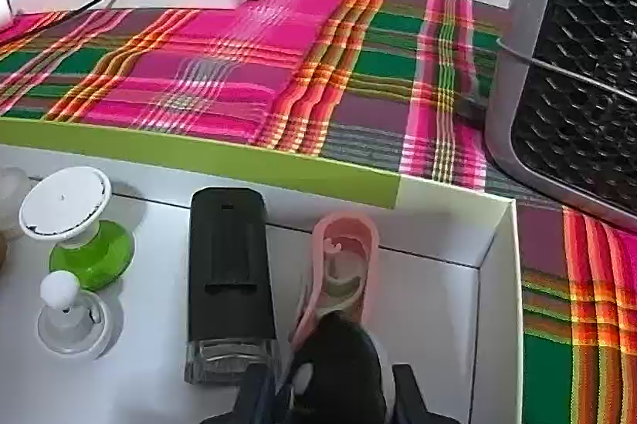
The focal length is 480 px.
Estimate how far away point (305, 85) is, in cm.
24.5
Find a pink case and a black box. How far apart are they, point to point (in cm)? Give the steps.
Pink case: pixel (343, 259), depth ≈ 14.6 cm
Black box: pixel (227, 274), depth ≈ 13.4 cm
Difference in the image plane ≈ 3.4 cm
Depth difference = 14.6 - 13.4 = 1.2 cm
Distance = √(difference in the image plane² + depth difference²) = √(3.4² + 1.2²) = 3.6 cm
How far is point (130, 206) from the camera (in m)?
0.18
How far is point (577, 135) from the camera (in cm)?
16.2
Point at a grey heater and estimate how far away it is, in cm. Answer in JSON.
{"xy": [636, 66], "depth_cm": 13.4}
